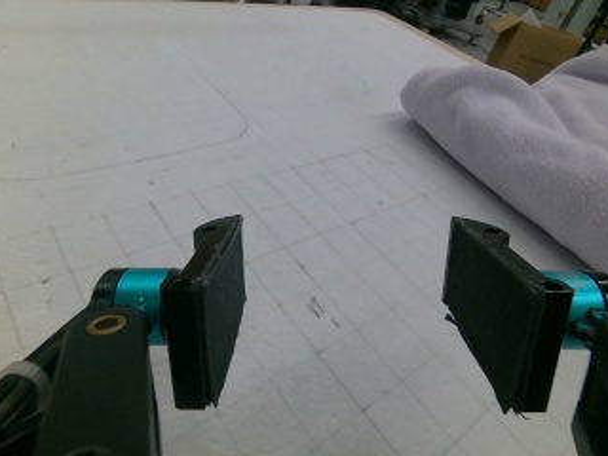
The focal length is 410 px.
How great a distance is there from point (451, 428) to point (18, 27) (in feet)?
1.129

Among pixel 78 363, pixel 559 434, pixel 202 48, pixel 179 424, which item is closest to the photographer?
pixel 78 363

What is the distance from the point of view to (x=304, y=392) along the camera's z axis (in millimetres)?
133

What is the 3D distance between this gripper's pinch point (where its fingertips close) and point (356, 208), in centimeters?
10.2

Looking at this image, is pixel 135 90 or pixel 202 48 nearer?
pixel 135 90

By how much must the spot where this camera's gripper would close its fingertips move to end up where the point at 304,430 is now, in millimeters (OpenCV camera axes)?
(-10, 54, 11)

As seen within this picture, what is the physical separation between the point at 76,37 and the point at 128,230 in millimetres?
201

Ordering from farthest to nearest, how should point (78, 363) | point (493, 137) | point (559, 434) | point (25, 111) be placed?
point (493, 137) → point (25, 111) → point (559, 434) → point (78, 363)

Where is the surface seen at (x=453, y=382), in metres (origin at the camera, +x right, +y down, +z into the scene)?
(0.054, 0.056, 0.148)

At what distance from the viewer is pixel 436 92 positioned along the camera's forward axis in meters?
0.267

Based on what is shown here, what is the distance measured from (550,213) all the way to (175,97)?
226 millimetres

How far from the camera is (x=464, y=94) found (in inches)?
10.14

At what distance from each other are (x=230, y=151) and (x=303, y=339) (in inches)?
4.69

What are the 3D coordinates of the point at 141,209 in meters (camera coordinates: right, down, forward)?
(-0.069, -0.008, 0.177)

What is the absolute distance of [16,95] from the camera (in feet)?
0.716

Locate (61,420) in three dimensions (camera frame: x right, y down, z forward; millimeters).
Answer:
(-30, 24, 51)

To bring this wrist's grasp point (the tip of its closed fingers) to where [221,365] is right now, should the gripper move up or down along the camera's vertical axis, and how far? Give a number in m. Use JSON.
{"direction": "down", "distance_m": 0.021}

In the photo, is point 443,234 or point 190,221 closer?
point 190,221

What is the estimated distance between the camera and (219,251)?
0.084 meters

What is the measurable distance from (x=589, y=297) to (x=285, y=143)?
0.192 meters

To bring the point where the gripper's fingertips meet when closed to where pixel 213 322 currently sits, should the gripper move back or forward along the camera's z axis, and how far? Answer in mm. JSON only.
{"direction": "back", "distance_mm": 36}

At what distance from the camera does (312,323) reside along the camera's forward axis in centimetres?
15.3

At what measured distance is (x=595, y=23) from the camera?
9.000 feet

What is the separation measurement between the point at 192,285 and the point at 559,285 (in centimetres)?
6.2

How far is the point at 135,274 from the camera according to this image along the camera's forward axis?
84 millimetres

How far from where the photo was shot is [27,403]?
0.209 feet

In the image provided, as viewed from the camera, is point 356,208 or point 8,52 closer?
point 356,208
